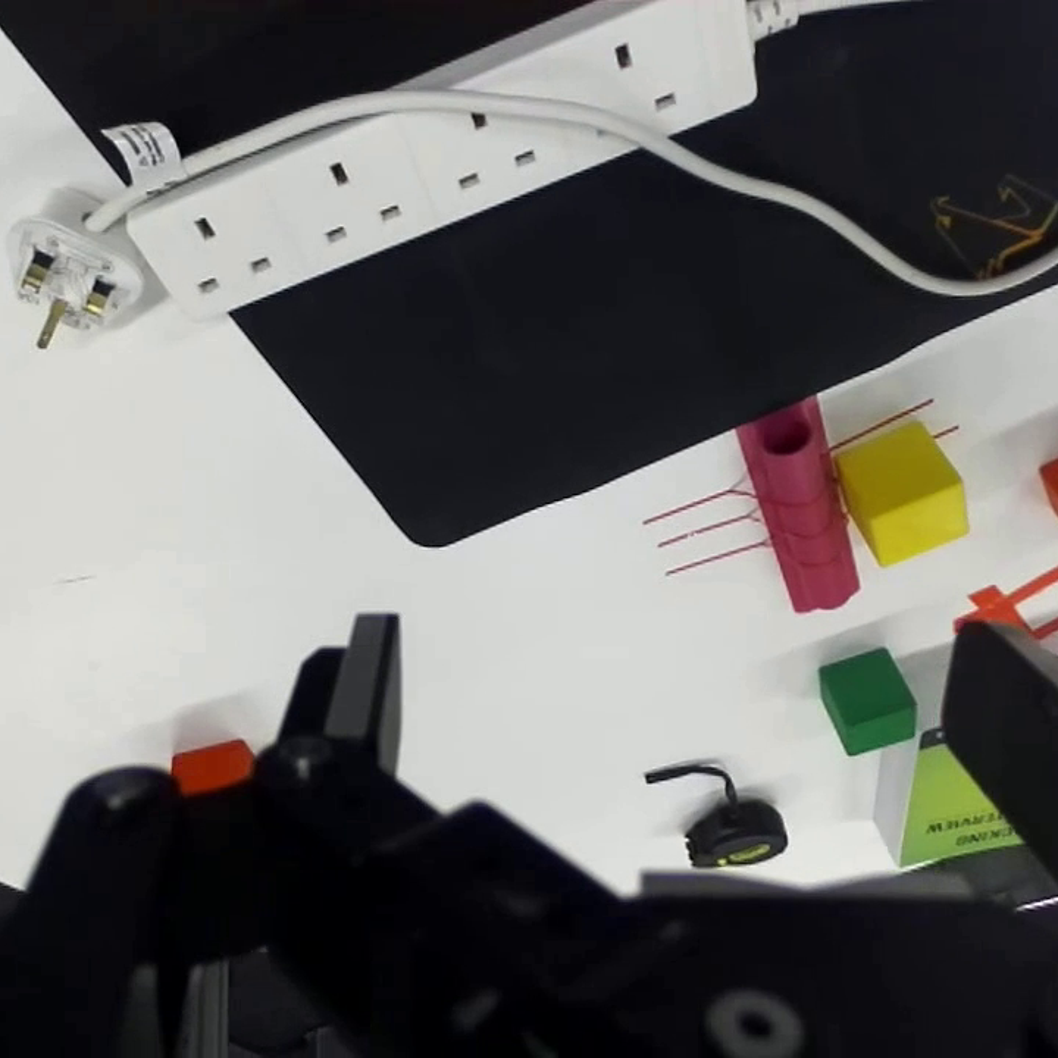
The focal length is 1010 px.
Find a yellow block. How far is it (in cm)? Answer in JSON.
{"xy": [901, 492], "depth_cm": 52.5}
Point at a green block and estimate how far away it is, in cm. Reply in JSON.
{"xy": [867, 703], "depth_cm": 69.9}
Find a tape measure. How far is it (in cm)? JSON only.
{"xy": [736, 832], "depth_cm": 84.3}
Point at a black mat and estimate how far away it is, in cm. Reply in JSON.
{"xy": [516, 369], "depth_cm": 47.5}
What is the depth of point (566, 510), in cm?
55.5
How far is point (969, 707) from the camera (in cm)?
15.7
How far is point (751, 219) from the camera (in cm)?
43.5
